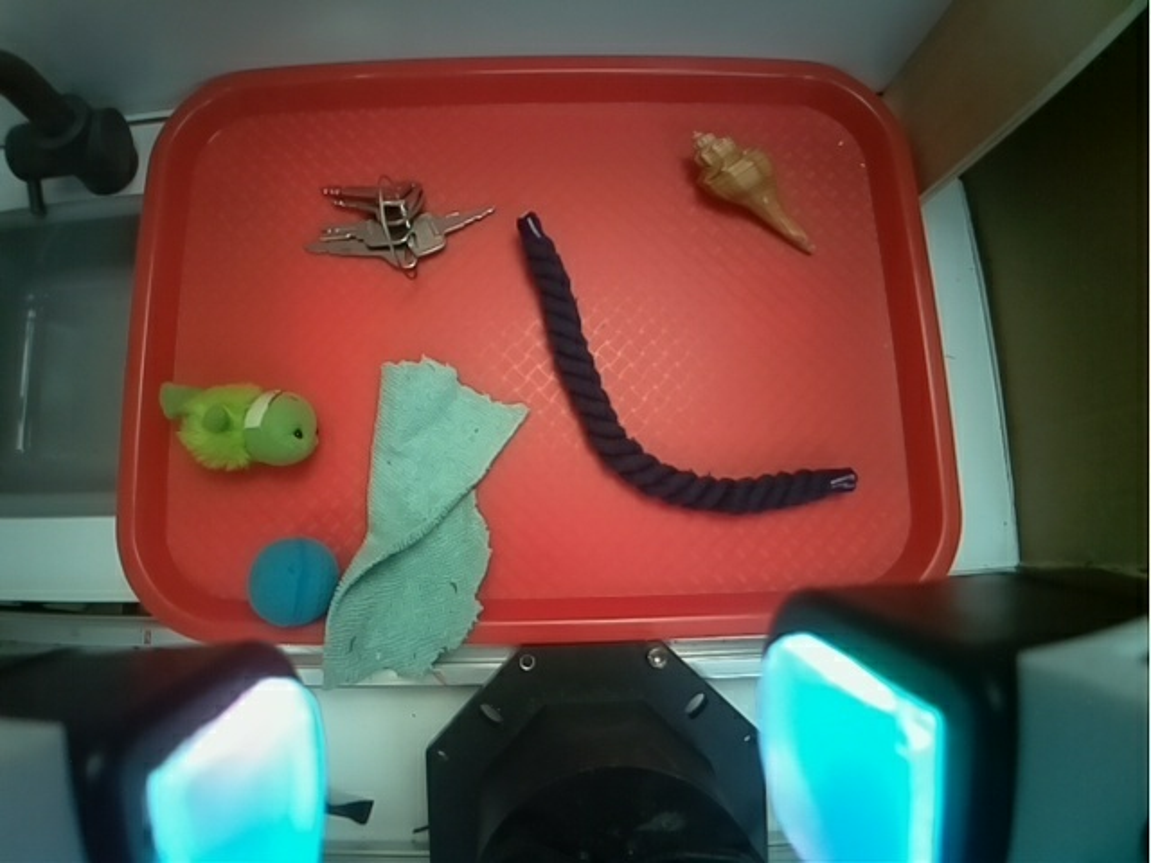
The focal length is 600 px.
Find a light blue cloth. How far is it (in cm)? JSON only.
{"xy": [427, 522], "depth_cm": 27.7}
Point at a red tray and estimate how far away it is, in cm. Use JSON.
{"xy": [756, 542], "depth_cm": 28.4}
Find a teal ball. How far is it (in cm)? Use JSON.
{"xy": [292, 581], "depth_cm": 25.6}
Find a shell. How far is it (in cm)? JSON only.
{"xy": [752, 184], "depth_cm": 28.7}
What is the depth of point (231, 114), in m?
0.306
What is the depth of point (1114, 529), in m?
0.236
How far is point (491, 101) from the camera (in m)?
0.308
